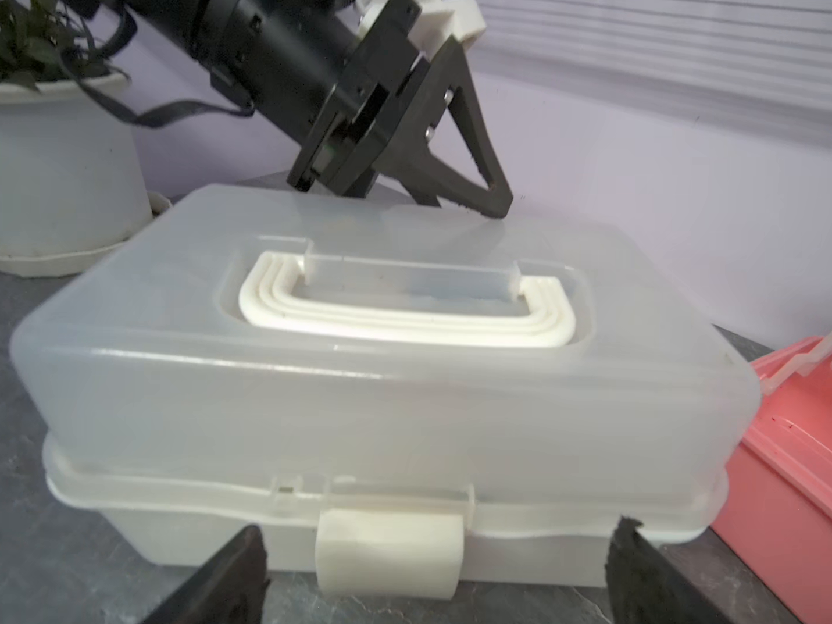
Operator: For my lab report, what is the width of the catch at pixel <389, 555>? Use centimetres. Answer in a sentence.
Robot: From the image, the width of the catch at pixel <389, 555> is estimated at 3.3 cm.
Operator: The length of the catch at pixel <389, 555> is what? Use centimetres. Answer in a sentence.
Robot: The longest side of the catch at pixel <389, 555> is approximately 5.4 cm.
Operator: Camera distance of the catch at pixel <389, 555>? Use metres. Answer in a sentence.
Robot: The catch at pixel <389, 555> is at a depth of 0.142 m.
